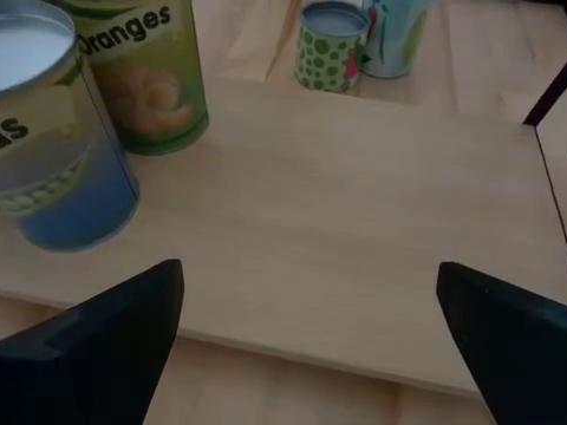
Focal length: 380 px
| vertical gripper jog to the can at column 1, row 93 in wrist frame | Up 5.0 cm |
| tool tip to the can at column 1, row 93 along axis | 4.7 cm |
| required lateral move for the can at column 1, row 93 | Left |
